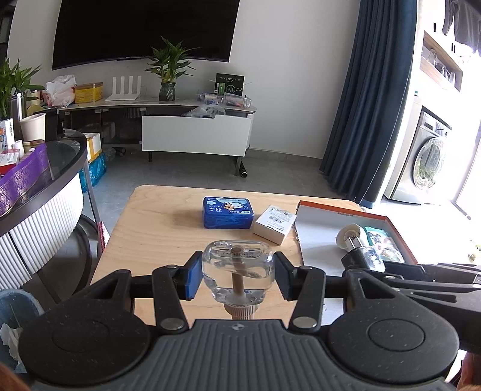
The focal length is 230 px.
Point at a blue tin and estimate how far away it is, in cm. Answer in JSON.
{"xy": [228, 212], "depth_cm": 38.4}
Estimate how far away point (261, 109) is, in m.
1.516
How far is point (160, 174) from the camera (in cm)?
130.8
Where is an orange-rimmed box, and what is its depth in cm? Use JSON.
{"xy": [346, 212], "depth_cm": 42.8}
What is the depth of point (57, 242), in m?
0.425
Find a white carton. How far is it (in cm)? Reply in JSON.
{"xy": [275, 224], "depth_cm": 38.6}
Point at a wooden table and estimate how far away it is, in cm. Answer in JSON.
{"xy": [156, 235], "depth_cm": 35.2}
